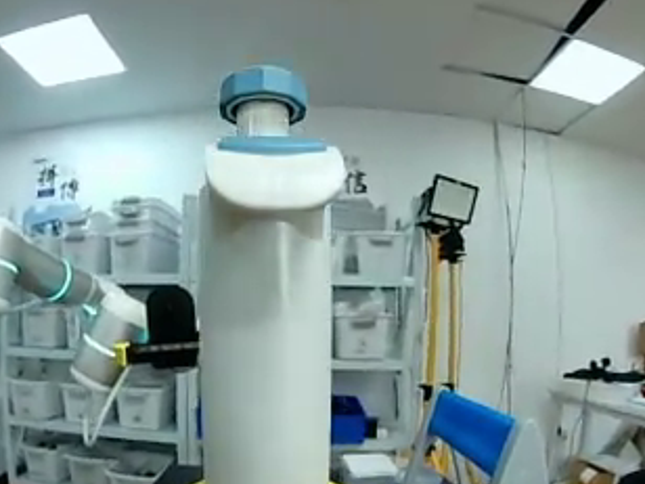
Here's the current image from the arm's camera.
Q: Tell me the distance between the camera and the point at column 602, row 472. Roughly is fine.
A: 1.8 meters
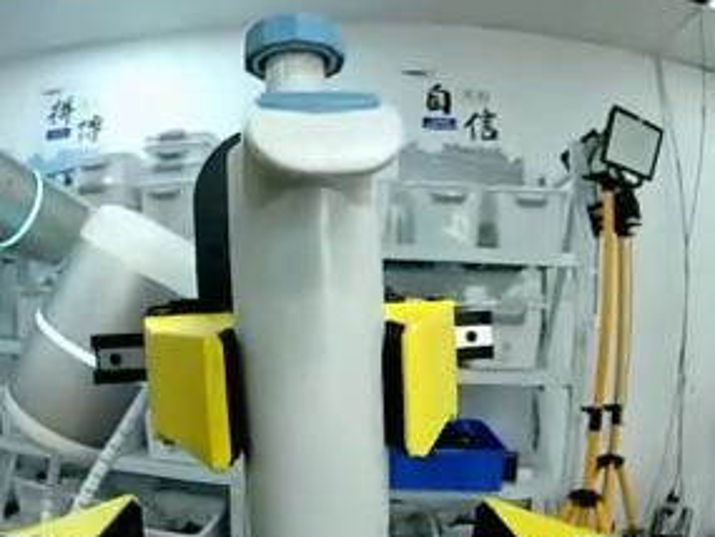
Q: Tell me the distance between the camera and the point at column 242, row 84. Roughly is fine.
A: 2.5 meters
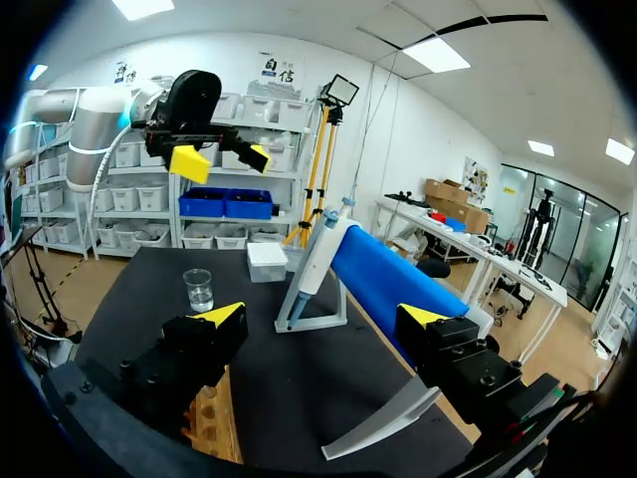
Q: Tell me the distance between the camera and the point at column 371, row 160. Roughly is fine.
A: 2.6 meters
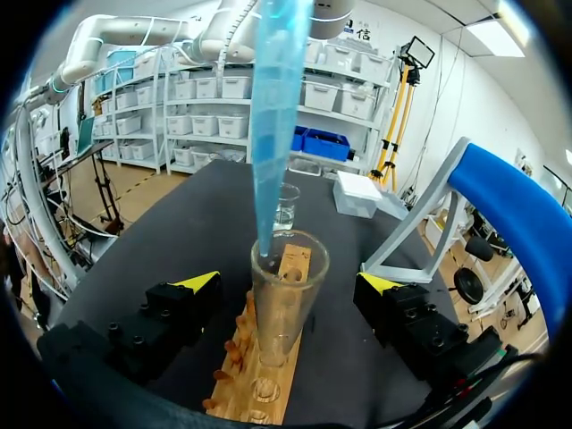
Q: Tell me the distance between the camera and the point at column 402, row 90. Roughly is fine.
A: 1.1 meters
